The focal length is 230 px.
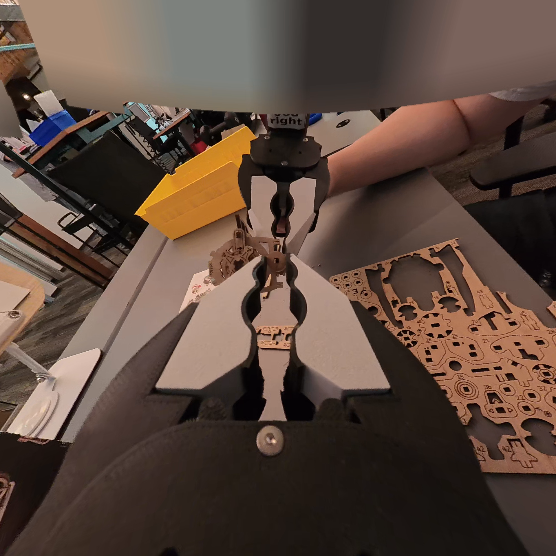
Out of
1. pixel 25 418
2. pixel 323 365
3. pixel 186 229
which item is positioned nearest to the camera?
pixel 323 365

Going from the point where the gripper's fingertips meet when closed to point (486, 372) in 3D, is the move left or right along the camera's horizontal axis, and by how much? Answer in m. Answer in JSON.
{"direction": "right", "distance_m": 0.148}

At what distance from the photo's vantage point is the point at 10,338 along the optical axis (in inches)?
12.65

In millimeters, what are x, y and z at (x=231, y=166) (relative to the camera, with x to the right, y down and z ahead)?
(-91, -216, 454)

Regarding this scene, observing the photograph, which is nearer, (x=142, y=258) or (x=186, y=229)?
(x=186, y=229)

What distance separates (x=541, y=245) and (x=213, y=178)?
0.544 metres

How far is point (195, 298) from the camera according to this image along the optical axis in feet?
1.297

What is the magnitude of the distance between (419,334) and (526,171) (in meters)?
0.403

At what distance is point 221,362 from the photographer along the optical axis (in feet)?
0.233

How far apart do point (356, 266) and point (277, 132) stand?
6.81 inches

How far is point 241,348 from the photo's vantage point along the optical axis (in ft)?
0.248

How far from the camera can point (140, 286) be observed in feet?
1.756

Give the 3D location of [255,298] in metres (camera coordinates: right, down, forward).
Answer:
(-0.010, 0.009, 0.104)

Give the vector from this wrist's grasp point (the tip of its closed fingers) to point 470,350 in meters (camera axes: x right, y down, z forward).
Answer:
(0.147, 0.069, 0.024)

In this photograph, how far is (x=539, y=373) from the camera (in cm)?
15.3

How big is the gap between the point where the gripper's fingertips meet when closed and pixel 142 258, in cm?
61.3

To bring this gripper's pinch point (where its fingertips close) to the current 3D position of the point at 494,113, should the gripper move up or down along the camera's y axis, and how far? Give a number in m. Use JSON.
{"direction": "up", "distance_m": 0.188}

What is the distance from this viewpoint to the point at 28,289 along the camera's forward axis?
0.363m

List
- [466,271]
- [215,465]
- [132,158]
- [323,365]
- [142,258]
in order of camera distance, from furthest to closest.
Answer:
[132,158] → [142,258] → [466,271] → [323,365] → [215,465]

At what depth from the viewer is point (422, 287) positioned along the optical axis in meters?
0.226

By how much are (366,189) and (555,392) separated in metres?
0.307

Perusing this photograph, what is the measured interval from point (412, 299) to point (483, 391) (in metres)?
0.084

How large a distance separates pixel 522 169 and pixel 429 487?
552 mm

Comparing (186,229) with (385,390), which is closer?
(385,390)

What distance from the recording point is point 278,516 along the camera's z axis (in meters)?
0.041

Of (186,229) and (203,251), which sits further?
(186,229)

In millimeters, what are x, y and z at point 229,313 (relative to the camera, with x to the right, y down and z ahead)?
(-18, 14, 89)
